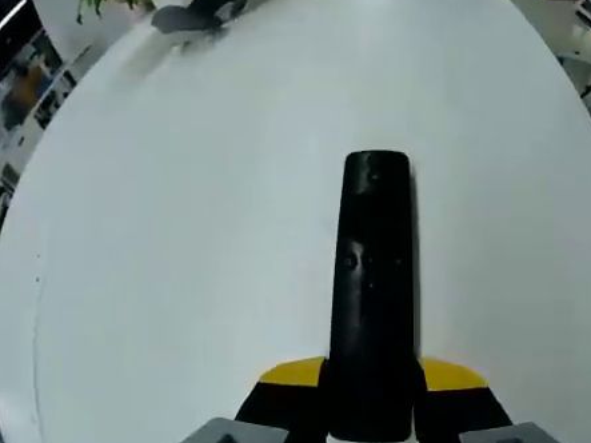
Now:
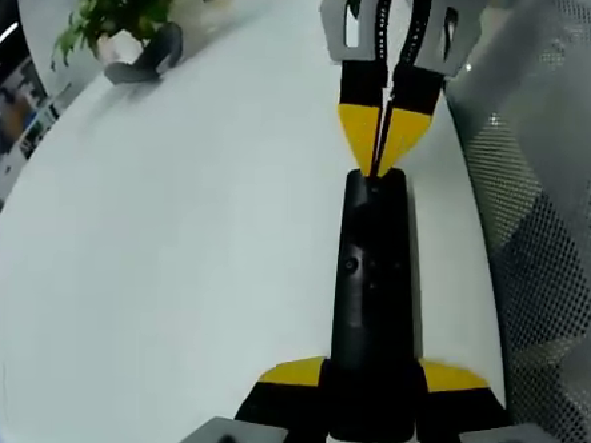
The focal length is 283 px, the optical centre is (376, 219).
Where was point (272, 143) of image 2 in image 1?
[442, 122]
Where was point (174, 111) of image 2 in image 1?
[265, 64]
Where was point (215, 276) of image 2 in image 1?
[426, 289]
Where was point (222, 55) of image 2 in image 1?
[303, 5]
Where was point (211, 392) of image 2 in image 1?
hidden
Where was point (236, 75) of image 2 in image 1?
[342, 29]
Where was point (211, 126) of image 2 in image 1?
[339, 87]
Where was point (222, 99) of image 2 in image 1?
[337, 55]
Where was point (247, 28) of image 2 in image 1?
out of view
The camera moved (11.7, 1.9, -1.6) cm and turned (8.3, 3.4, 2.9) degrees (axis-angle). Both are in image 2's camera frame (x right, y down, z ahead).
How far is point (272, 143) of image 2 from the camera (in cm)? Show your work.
In image 1: (442, 122)
Lens distortion: too large to triangulate
Depth by eye ≈ 21.4 cm
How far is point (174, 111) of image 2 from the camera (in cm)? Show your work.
In image 1: (265, 64)
Lens distortion: too large to triangulate
Depth by eye ≈ 26.3 cm
